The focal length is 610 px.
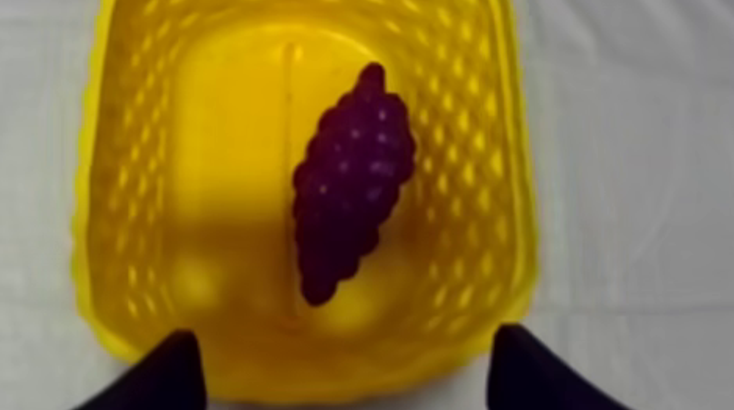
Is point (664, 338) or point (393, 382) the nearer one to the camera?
point (393, 382)

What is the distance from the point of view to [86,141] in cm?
20.7

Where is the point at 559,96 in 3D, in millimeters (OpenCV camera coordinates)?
(122, -69, 369)

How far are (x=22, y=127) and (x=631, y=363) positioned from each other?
1.281ft

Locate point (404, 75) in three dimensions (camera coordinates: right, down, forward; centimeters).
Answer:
(2.1, -7.3, 33.9)

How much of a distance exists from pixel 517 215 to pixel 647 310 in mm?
166

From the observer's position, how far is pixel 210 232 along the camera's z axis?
1.023ft

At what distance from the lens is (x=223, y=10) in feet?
1.048

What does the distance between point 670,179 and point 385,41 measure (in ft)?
0.686

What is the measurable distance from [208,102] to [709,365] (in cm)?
35.6

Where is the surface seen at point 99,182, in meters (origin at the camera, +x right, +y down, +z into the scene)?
(-0.101, -0.009, 0.214)

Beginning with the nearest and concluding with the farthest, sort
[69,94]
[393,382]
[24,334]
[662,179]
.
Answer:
1. [393,382]
2. [24,334]
3. [69,94]
4. [662,179]

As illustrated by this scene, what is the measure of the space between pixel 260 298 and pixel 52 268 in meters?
0.118

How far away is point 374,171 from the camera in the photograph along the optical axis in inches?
11.07

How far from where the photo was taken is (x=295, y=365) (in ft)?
0.887

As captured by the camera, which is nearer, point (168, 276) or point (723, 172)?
point (168, 276)

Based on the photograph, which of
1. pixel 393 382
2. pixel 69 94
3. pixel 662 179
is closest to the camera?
pixel 393 382

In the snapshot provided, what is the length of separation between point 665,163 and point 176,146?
0.308 m

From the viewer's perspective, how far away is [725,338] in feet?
1.165

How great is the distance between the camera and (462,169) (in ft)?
0.950

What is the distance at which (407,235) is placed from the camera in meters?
0.323

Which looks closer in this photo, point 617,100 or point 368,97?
point 368,97

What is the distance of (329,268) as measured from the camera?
0.293m
